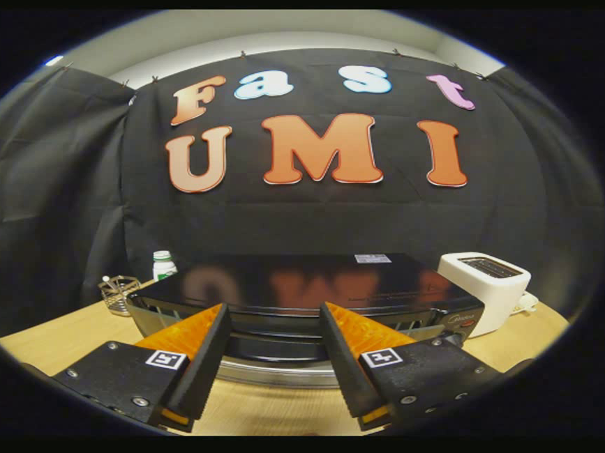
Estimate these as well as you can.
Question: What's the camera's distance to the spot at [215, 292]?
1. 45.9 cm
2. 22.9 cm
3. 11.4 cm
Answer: 2

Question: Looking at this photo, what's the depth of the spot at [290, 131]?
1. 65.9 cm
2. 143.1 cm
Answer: 1

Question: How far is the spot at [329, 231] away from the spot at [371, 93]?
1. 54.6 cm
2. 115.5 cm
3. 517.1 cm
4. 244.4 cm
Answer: 1

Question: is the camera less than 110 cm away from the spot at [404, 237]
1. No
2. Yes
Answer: 2

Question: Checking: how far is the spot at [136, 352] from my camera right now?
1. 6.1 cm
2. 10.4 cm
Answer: 1

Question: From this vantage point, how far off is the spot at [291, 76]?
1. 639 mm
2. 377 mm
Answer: 1

